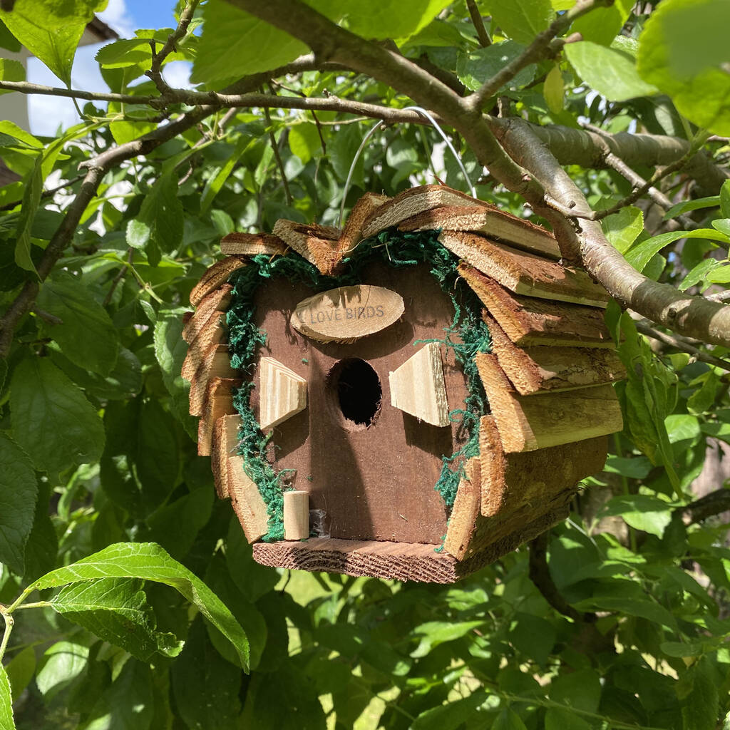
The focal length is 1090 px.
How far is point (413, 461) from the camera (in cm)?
51.7
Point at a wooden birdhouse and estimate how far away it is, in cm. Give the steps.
Location: (401, 386)
Endpoints: (189, 401), (620, 371)
Apparent size = sqrt((620 - 189)^2 + (401 - 371)^2) = 432 px
True size: about 20.3 cm
Depth = focal length * true size / apparent size = 1090 * 20.3 / 432 = 51.2 cm
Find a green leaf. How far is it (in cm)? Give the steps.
Location: (155, 572)
Endpoints: (53, 570), (247, 640)
Apparent size = sqrt((247 - 53)^2 + (640 - 570)^2) = 206 px
True size: about 8.1 cm
Depth = focal length * true size / apparent size = 1090 * 8.1 / 206 = 42.9 cm
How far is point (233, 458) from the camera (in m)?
0.556
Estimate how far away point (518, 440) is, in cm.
46.0
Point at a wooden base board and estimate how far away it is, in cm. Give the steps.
Location: (393, 554)
Endpoints: (257, 561), (567, 515)
Apparent size = sqrt((567 - 257)^2 + (561 - 515)^2) = 313 px
True size: about 14.6 cm
Depth = focal length * true size / apparent size = 1090 * 14.6 / 313 = 50.8 cm
